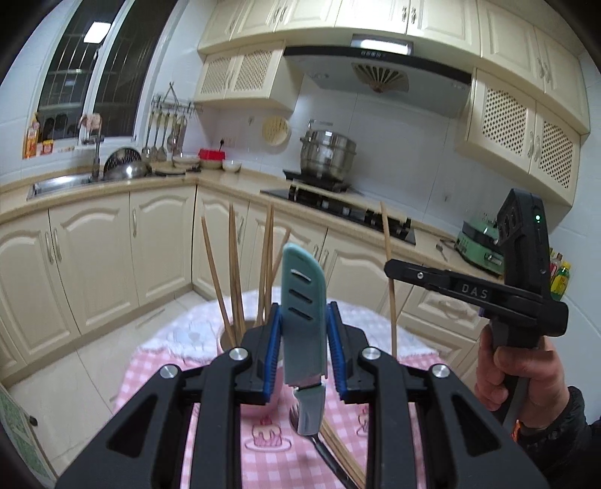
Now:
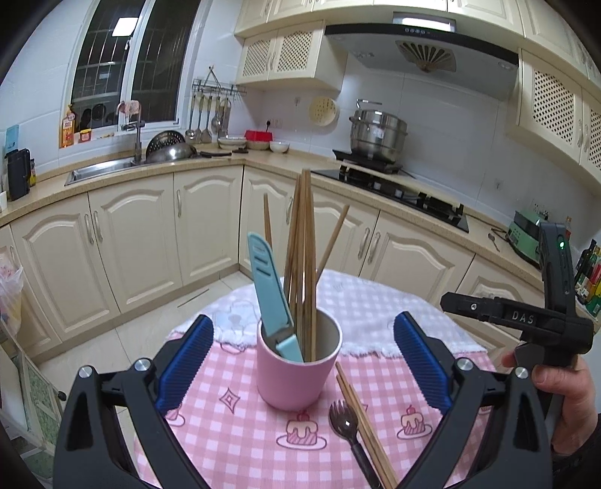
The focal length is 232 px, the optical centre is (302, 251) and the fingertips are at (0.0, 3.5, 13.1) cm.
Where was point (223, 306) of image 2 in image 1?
[182, 324]
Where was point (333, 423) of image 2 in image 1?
[294, 426]
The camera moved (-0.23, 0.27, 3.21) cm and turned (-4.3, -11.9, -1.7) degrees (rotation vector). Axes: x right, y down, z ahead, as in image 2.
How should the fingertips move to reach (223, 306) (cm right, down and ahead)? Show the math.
Match in image 1: (182, 324)
Lens distortion: too large to triangulate
Estimated depth ≈ 35.3 cm
Right of the camera ≈ -12.8 cm
Down from the camera ≈ 8.7 cm
From the fingertips = (right, down, depth) - fingertips = (-12.8, 8.7, 35.3) - (0.0, 3.5, 13.1) = (-12.8, 5.2, 22.2) cm
Between the fingers? no
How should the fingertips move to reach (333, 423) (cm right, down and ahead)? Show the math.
Match in image 1: (294, 426)
Lens distortion: too large to triangulate
Estimated depth ≈ 20.9 cm
Right of the camera ≈ 3.5 cm
Down from the camera ≈ 19.5 cm
From the fingertips = (right, down, depth) - fingertips = (3.5, 19.5, 20.9) - (0.0, 3.5, 13.1) = (3.5, 16.0, 7.8) cm
Between the fingers? no
